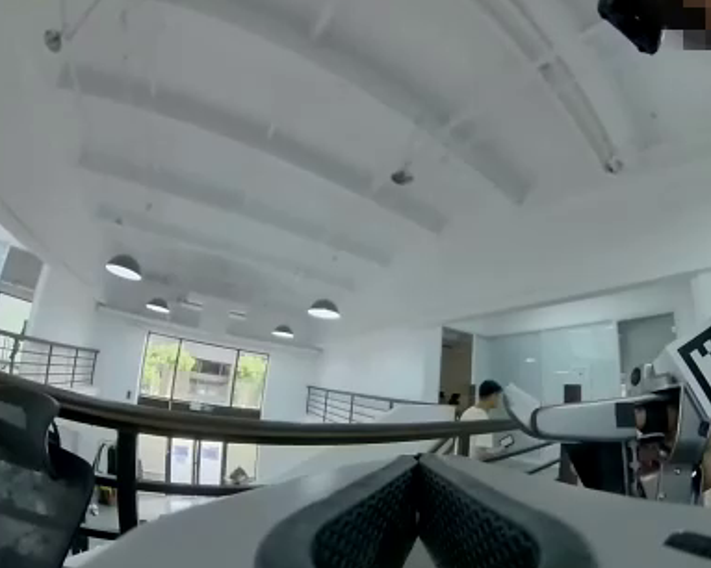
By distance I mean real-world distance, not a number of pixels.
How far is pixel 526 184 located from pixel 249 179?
3824 mm

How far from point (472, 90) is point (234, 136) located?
2.66m

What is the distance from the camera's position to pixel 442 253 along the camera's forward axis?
4.33 meters

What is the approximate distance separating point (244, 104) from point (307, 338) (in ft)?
18.89

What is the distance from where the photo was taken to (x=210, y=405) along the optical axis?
662.9 cm

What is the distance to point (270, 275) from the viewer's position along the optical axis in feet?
21.45

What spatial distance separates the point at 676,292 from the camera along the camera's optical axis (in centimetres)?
223.6

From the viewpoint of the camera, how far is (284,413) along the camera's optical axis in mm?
6978

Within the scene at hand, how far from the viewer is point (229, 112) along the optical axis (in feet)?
10.05

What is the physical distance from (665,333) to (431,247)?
4009 mm

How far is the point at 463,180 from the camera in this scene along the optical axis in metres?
3.38

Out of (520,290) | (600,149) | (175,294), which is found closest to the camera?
(600,149)

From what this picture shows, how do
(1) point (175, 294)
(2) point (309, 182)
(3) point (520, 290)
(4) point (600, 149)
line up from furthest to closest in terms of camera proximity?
(1) point (175, 294), (2) point (309, 182), (3) point (520, 290), (4) point (600, 149)

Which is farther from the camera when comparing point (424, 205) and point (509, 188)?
point (424, 205)

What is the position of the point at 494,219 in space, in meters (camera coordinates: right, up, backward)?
(1.887, 0.935, -3.563)

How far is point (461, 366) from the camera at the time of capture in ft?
17.24

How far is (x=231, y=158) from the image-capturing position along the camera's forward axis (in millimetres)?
3743

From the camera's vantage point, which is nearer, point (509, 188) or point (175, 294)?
point (509, 188)

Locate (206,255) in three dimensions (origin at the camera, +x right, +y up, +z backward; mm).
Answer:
(-3175, 646, -5943)

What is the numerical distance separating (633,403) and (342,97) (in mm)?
3273

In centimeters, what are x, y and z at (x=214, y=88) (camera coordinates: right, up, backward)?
(-160.2, 212.4, -275.2)

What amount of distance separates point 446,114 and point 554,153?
49.89 inches

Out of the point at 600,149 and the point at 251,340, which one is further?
the point at 251,340
